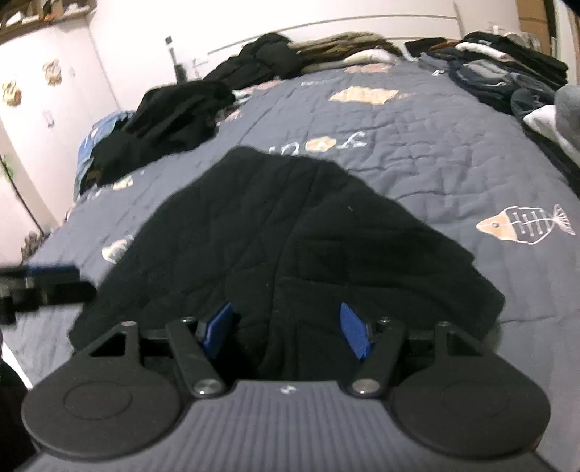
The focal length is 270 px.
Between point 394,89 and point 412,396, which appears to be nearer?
point 412,396

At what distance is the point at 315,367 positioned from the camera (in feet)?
0.42

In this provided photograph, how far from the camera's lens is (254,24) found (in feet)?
4.45

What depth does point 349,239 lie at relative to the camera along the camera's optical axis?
185 mm

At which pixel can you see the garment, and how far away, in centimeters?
(290, 225), 21.5 centimeters

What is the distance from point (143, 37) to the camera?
4.968ft

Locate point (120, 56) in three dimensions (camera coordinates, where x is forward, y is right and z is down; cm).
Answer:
(162.7, -152.5, -169.7)

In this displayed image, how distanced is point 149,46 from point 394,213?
8.118 feet

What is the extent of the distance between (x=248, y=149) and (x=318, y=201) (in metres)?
0.20

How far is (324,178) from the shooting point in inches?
9.34

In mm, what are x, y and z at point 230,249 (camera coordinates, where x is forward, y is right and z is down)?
(217, -48, 4)

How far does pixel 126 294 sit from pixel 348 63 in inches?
58.14

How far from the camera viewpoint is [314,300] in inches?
5.88

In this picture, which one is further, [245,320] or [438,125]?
[438,125]

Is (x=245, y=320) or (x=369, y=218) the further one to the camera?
(x=369, y=218)

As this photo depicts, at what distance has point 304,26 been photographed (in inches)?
51.54

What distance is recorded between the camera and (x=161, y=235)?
0.842 feet

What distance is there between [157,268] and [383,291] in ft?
0.62
